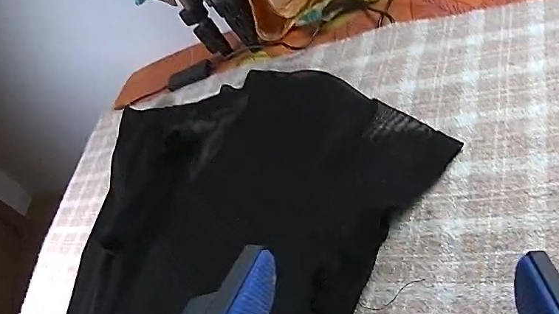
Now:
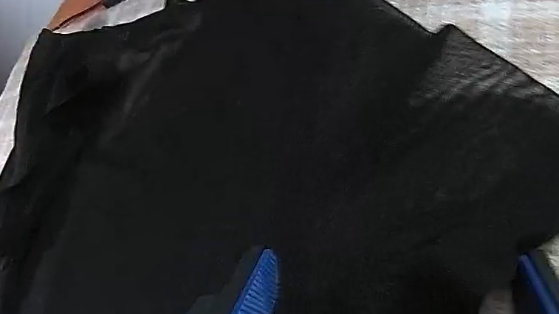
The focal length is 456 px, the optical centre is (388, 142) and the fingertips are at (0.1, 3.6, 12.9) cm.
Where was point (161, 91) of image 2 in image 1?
[224, 147]
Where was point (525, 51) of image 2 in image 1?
[418, 107]
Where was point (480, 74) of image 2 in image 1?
[394, 121]
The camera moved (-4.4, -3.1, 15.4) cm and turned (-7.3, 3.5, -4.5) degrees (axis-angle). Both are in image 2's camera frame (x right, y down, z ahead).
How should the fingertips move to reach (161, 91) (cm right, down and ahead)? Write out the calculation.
In image 1: (224, 147)
Lens distortion: too large to triangulate
Estimated depth ≈ 21.5 cm
Right of the camera ≈ -11.9 cm
Down from the camera ≈ -2.7 cm
From the fingertips = (right, down, depth) − fingertips = (-11.9, -2.7, 21.5) − (0.1, 3.6, 12.9) = (-12.0, -6.3, 8.6) cm
Between the fingers? no
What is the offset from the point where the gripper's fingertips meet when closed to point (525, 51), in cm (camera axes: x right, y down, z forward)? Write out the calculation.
In image 1: (418, 107)
Lens distortion: small
Corrected for the turn = (418, 107) rotated by (7.3, -3.5, 4.5) degrees = (395, 49)
Parallax in x = 395 − 525 = -130 px
Pixels from centre = 395 − 388 = 7 px
Depth = (focal length × move right − pixels from centre × move ahead) ÷ parallax = (456 × (-4.4) − 7 × 15.4) ÷ (-130) = (-2006.4 − 107.8) ÷ (-130) = -2114.2 ÷ (-130) = 16.3 cm
Right of the camera ≈ 5.1 cm
Down from the camera ≈ -3.4 cm
From the fingertips = (right, down, depth) − fingertips = (5.1, -3.4, 16.3) − (0.1, 3.6, 12.9) = (5.0, -7.0, 3.4) cm
Between the fingers? no
